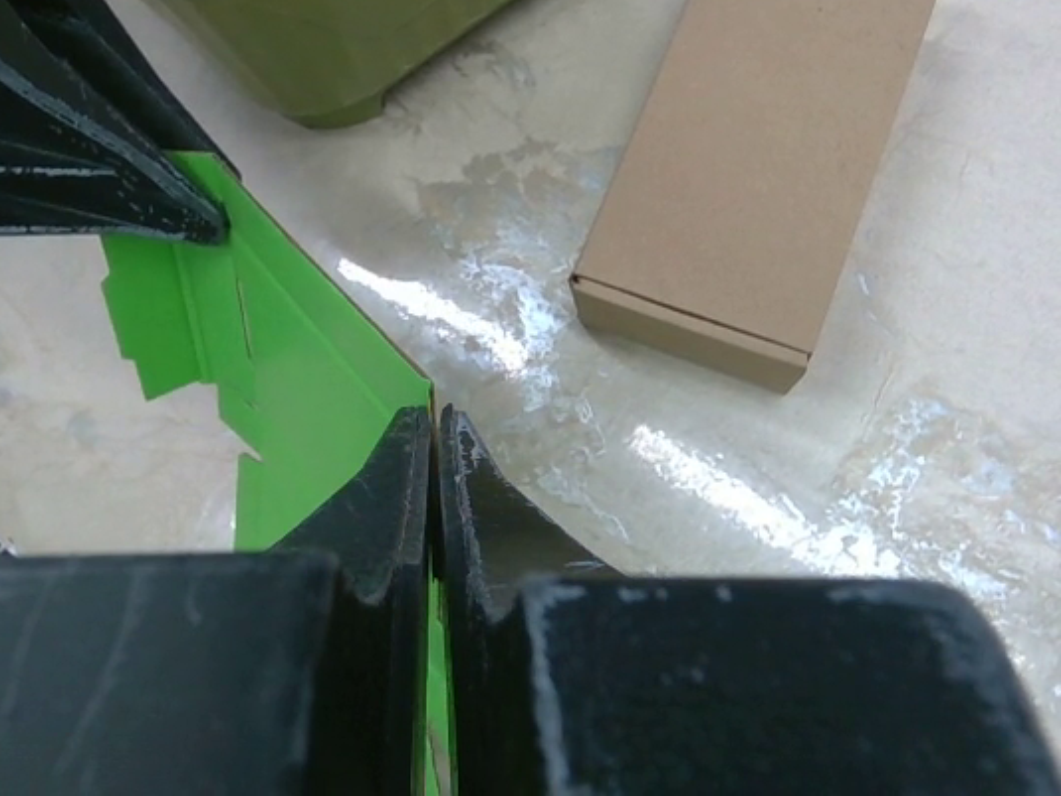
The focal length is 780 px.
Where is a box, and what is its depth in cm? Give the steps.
Location: (714, 251)
Endpoints: (649, 95), (873, 175)
Size in the image = √((873 - 649)² + (175 - 95)²) = 238 px
True size ≈ 9.0 cm
Depth = focal length · true size / size in the image = 780 · 9.0 / 238 = 29.5 cm
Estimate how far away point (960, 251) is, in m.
0.32
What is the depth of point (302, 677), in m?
0.03
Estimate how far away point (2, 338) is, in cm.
42.7
